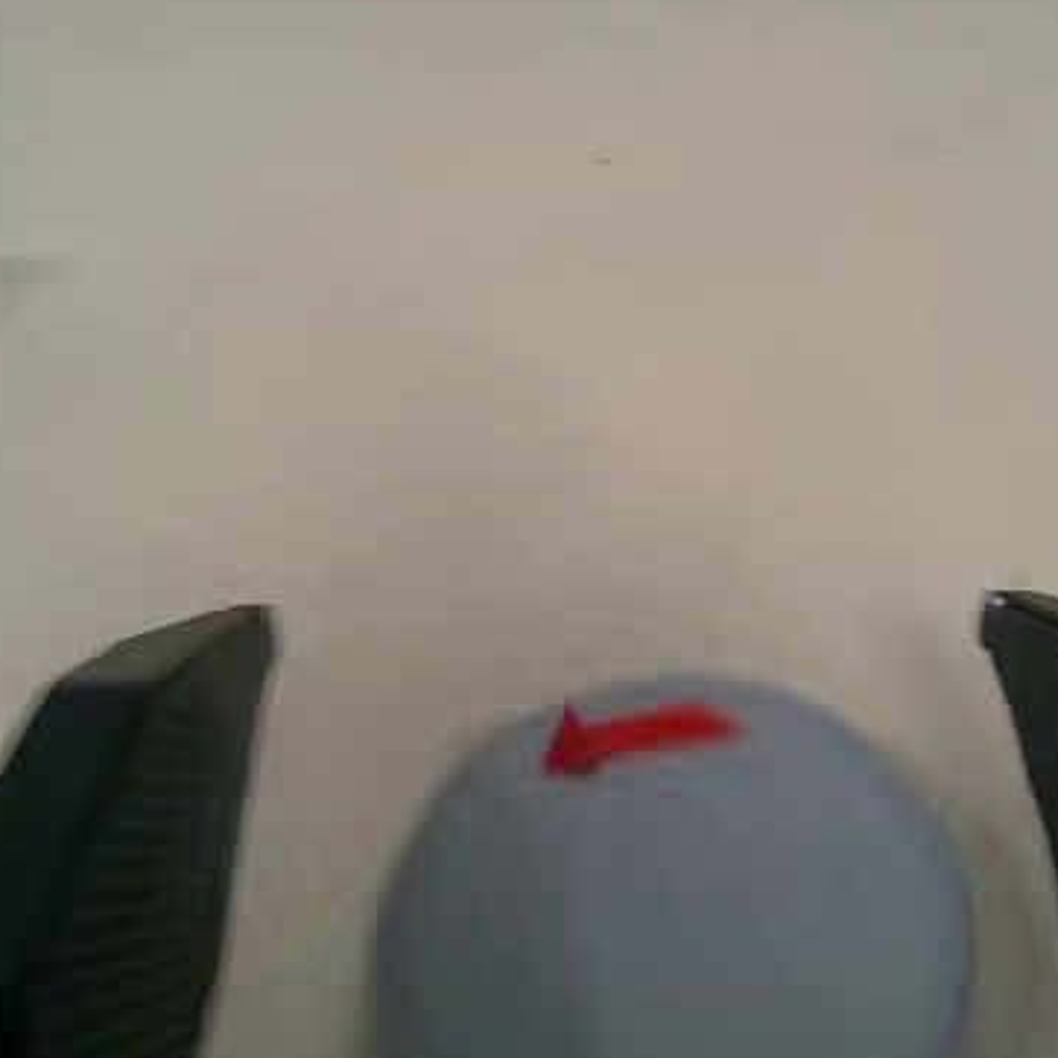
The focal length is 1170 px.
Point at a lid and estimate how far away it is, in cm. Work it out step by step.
Position in the image: (679, 954)
Edge pixels: (375, 970), (977, 970)
Size in the image = 977 - 375 = 602 px
Actual size ≈ 4.8 cm
Depth = focal length * actual size / size in the image = 1170 * 4.8 / 602 = 9.3 cm
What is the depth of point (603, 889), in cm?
9.3
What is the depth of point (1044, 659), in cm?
9.0
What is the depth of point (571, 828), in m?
0.098
